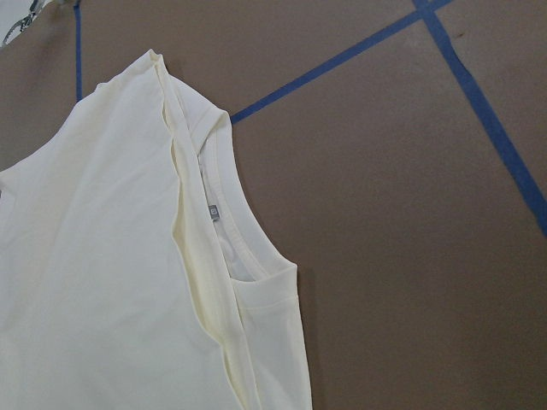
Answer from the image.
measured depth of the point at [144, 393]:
326 mm
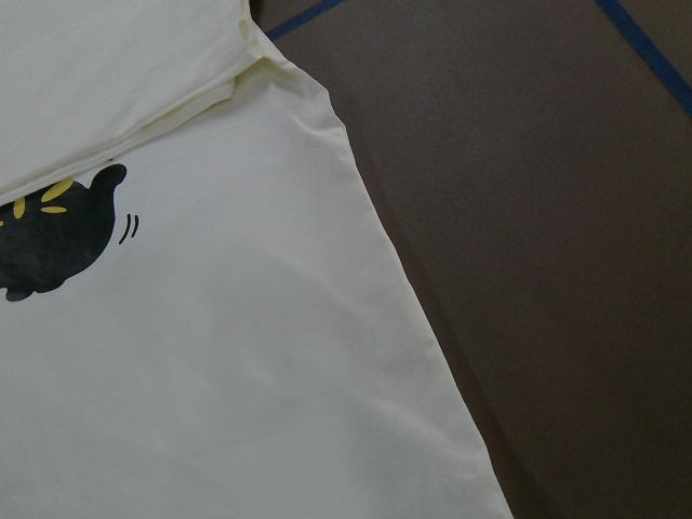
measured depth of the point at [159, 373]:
297 mm
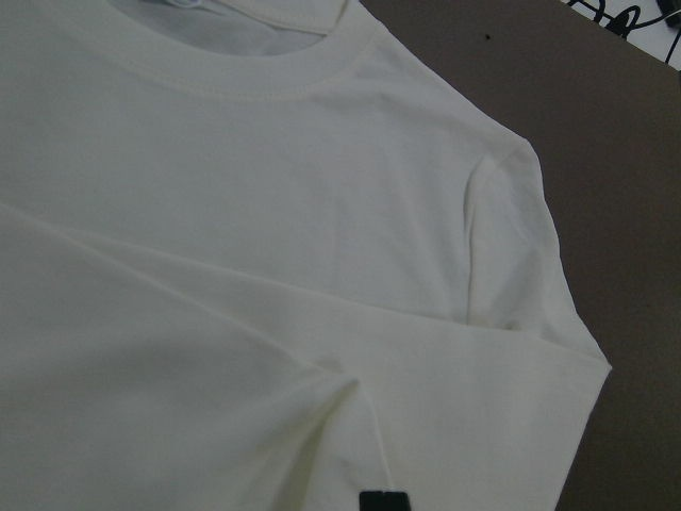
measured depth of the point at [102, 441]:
173 mm
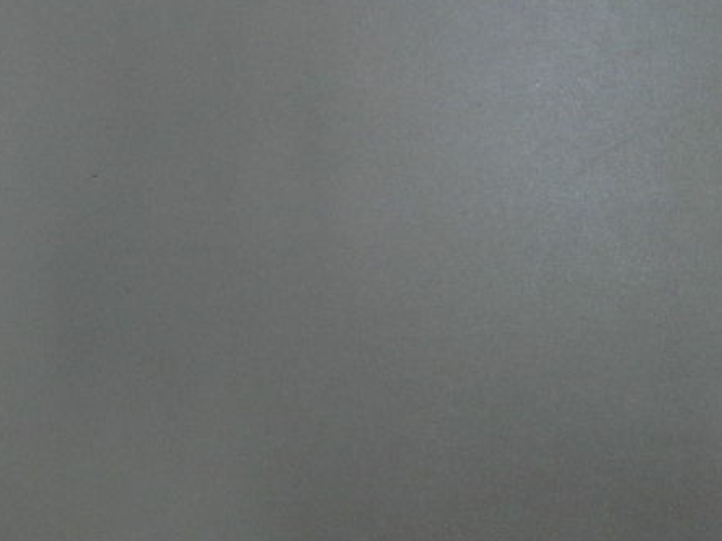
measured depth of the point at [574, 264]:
263 mm
